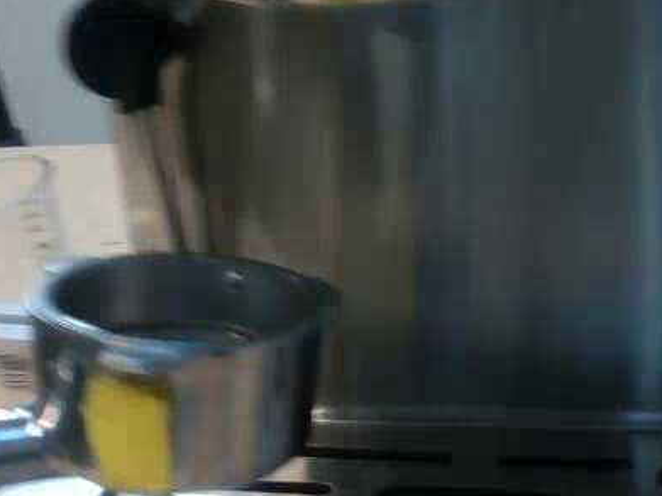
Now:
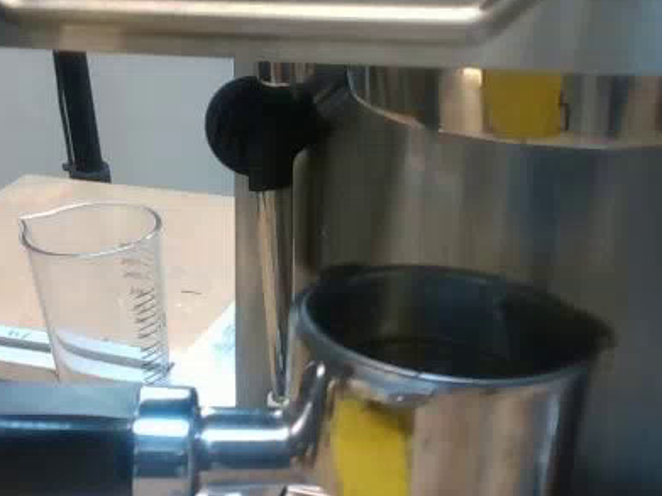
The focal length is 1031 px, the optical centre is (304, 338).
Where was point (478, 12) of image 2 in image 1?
out of view
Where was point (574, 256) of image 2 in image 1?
[453, 133]
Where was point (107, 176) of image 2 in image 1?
[21, 142]
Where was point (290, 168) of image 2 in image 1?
[155, 82]
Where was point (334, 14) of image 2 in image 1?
out of view
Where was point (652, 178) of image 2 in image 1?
[516, 38]
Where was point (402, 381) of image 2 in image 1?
moved
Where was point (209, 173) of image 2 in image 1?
hidden
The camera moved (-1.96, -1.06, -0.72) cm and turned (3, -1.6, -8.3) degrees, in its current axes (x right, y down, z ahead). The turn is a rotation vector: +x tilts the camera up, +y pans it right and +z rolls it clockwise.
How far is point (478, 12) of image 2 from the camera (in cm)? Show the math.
Same point in image 1: out of view, so can't triangulate
Depth ≈ 14.4 cm
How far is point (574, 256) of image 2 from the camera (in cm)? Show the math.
Same point in image 1: (453, 133)
Lens distortion: small
Corrected for the turn = (453, 133) rotated by (-3, 1.6, 8.3) degrees = (505, 213)
Shift in x = 505 − 574 = -69 px
Pixels from centre = 505 − 304 = 201 px
Depth = (focal length × move right − pixels from centre × move ahead) / shift = (1031 × (-1.96) − 201 × (-0.72)) / (-69) = (-2020.76 − (-144.72)) / (-69) = -1876.04 / (-69) = 27.2 cm
